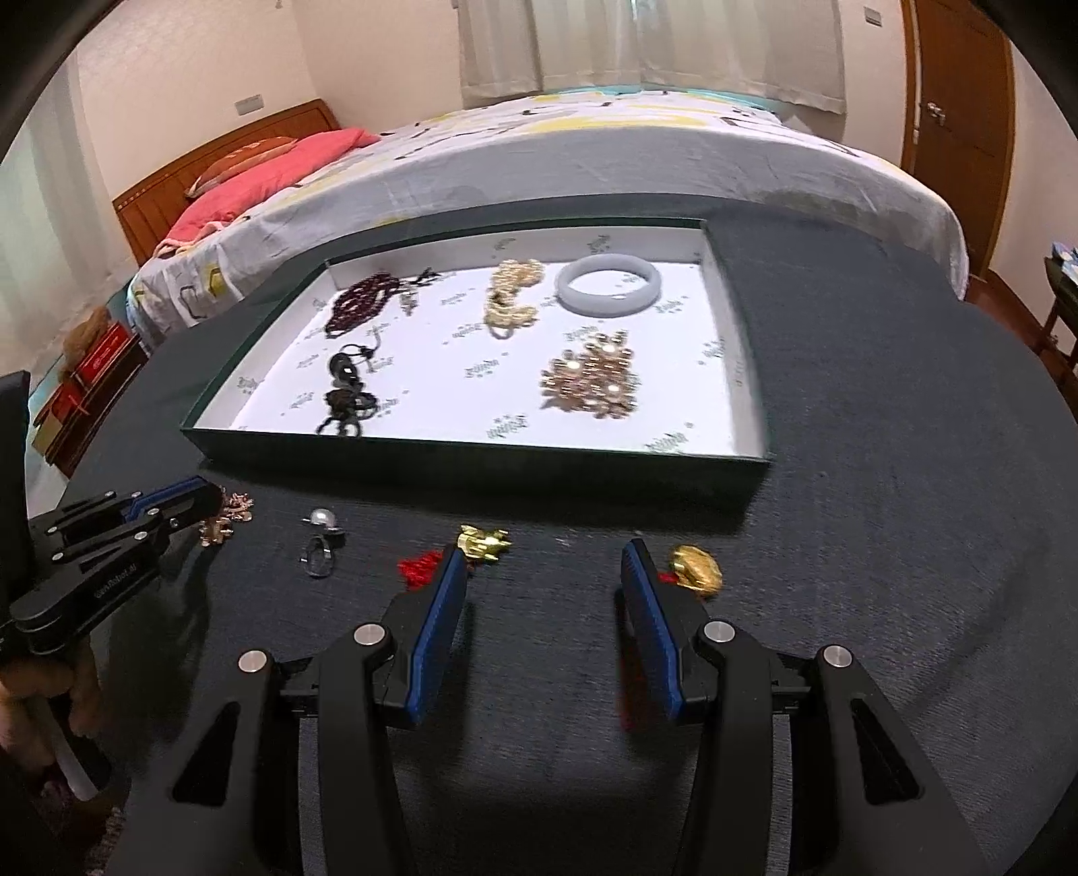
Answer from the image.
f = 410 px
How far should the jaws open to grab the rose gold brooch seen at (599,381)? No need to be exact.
4 centimeters.
